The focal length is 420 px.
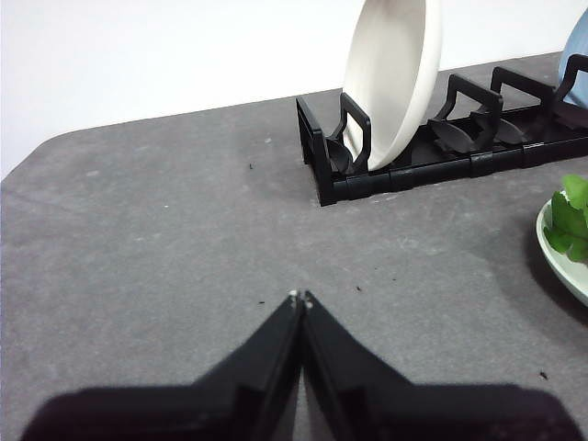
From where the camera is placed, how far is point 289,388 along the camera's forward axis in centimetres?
10.3

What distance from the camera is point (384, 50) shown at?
451 millimetres

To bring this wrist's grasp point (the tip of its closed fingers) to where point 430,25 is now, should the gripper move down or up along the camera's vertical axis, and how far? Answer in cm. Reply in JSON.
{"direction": "up", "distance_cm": 17.6}

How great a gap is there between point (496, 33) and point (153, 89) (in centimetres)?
62.0

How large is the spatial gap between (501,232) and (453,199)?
6.1cm

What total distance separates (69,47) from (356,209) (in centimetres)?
55.7

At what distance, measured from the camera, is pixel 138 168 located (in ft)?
1.793

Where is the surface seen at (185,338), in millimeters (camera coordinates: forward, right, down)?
(288, -80, 81)

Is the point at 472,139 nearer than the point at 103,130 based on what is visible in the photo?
Yes

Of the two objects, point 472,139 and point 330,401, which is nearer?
point 330,401

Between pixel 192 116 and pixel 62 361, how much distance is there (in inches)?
20.01

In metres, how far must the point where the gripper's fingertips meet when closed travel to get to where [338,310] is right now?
0.167

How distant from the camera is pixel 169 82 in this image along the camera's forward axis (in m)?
0.708

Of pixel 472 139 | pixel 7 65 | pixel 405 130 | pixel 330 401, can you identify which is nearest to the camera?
pixel 330 401

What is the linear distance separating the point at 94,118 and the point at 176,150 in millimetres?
235

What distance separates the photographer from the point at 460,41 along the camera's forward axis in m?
0.765

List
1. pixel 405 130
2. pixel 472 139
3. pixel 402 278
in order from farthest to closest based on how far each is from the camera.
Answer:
1. pixel 472 139
2. pixel 405 130
3. pixel 402 278

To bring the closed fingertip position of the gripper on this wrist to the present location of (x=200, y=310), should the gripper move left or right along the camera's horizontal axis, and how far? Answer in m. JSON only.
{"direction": "left", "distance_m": 0.074}

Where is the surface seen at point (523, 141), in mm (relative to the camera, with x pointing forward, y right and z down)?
(441, 234, -84)

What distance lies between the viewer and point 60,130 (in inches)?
28.27

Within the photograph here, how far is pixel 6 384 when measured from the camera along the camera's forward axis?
0.273 meters

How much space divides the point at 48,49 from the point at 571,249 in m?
0.748

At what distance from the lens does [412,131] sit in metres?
0.359

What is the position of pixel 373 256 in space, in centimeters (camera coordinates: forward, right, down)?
(33.9, 5.9, 2.9)

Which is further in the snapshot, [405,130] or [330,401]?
[405,130]

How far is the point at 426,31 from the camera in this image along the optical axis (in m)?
0.317

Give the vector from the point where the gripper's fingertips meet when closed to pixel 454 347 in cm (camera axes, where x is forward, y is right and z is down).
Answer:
(12.5, 9.4, 5.1)
